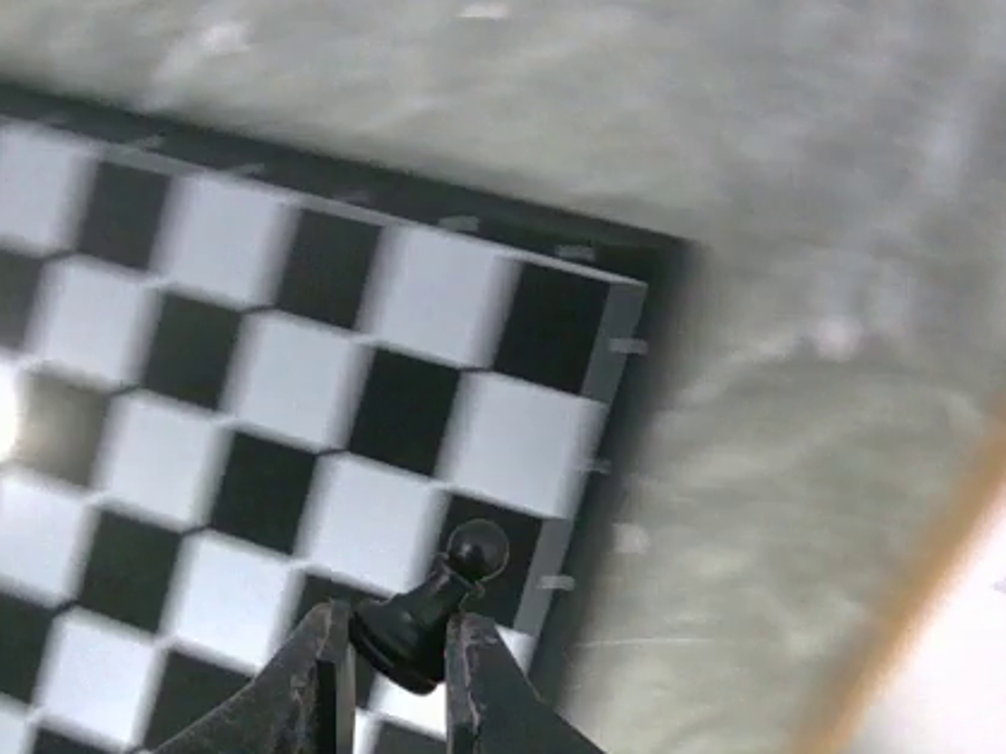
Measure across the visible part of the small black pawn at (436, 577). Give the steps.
Actual size ≈ 2.5 cm
Opposite edges: (383, 675), (467, 521)
Size in the image = √((467 - 383)² + (675 - 521)²) = 175 px
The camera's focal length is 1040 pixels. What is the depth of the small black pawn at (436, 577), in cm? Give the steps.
Distance = focal length × actual size / size in the image = 1040 × 2.5 / 175 = 14.9 cm
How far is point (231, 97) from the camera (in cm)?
30.6
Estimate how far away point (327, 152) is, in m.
0.300
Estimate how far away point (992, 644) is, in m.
0.264
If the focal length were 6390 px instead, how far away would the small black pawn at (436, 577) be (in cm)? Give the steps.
Distance = focal length × actual size / size in the image = 6390 × 2.5 / 175 = 91.3 cm
